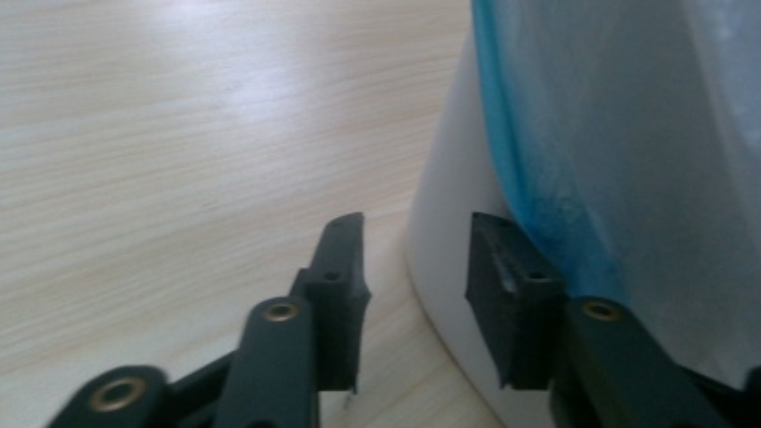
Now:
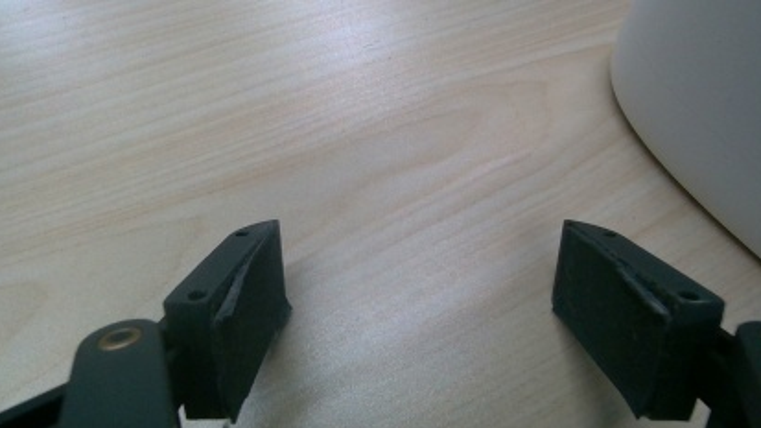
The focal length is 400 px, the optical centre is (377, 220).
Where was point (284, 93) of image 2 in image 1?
[115, 256]
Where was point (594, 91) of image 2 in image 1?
[394, 256]
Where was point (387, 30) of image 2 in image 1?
[227, 192]
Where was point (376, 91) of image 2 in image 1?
[206, 255]
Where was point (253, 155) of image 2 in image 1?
[69, 326]
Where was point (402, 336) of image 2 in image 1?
out of view
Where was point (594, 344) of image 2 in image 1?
on the gripper
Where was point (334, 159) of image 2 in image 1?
[153, 328]
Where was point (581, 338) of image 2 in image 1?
on the gripper
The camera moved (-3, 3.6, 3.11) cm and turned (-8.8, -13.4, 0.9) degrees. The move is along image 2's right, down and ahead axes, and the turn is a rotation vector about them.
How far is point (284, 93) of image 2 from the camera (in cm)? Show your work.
Match in image 1: (115, 256)
Lens distortion: small
Corrected for the turn = (115, 256) rotated by (8.8, 13.4, -0.9) degrees = (233, 197)
Shift in y = 197 - 93 = 104 px
Pixels from centre = 197 - 220 = -23 px
Depth = (focal length × move down - pixels from centre × move ahead) / shift = (400 × 3.6 - (-23) × 3.11) / 104 = (1440 - (-71.53)) / 104 = 1511.53 / 104 = 14.5 cm
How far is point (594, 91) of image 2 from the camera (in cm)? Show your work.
Match in image 1: (394, 256)
Lens distortion: small
Corrected for the turn = (394, 256) rotated by (8.8, 13.4, -0.9) degrees = (491, 193)
Shift in x = 491 - 594 = -103 px
Pixels from centre = 491 - 377 = 114 px
Depth = (focal length × move right - pixels from centre × move ahead) / shift = (400 × (-3) - 114 × 3.11) / (-103) = (-1200 - 354.54) / (-103) = -1554.54 / (-103) = 15.1 cm
